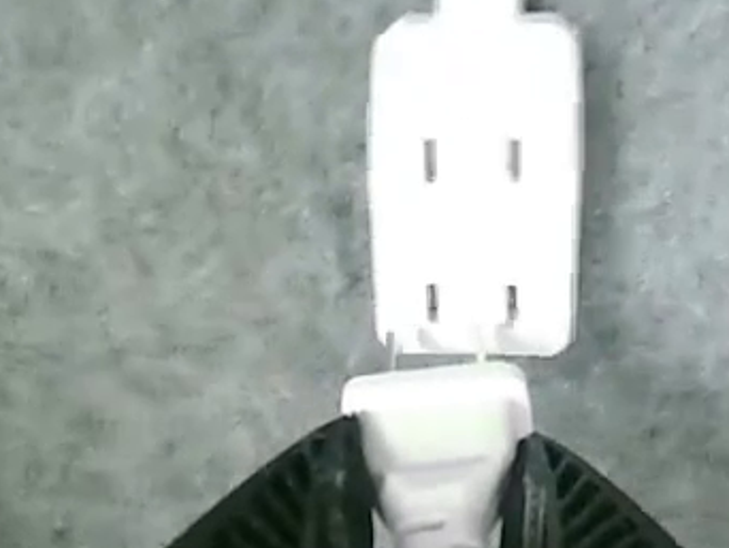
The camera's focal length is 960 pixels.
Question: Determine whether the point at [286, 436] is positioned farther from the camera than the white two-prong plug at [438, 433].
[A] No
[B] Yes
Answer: B

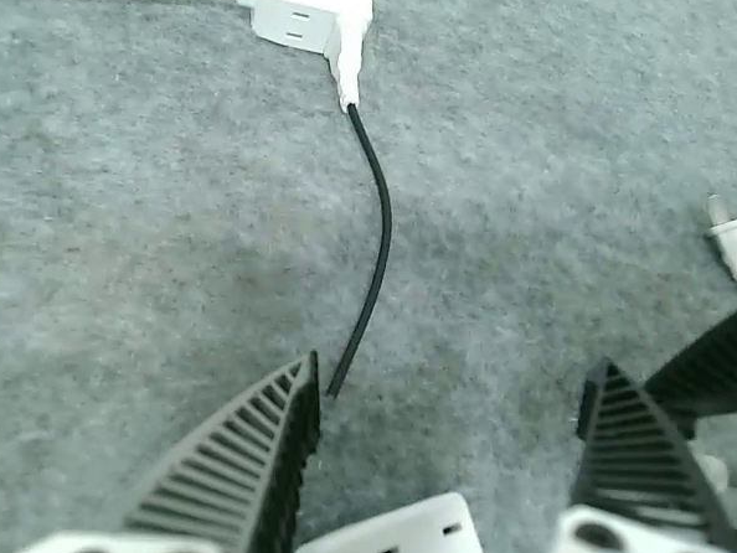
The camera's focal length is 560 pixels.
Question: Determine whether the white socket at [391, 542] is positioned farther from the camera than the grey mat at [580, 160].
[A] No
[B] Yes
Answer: A

